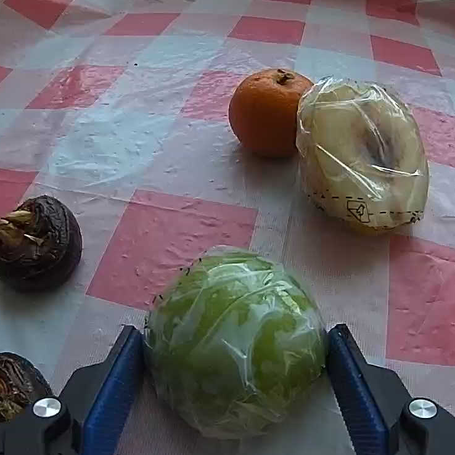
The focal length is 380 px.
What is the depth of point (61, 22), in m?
0.283
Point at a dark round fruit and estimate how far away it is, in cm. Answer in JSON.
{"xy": [35, 245], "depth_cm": 12.8}
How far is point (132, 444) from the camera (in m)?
0.106
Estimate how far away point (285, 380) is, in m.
0.092
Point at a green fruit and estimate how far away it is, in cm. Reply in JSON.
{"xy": [233, 336], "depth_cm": 9.3}
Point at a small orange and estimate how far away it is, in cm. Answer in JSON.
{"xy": [264, 100], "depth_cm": 15.6}
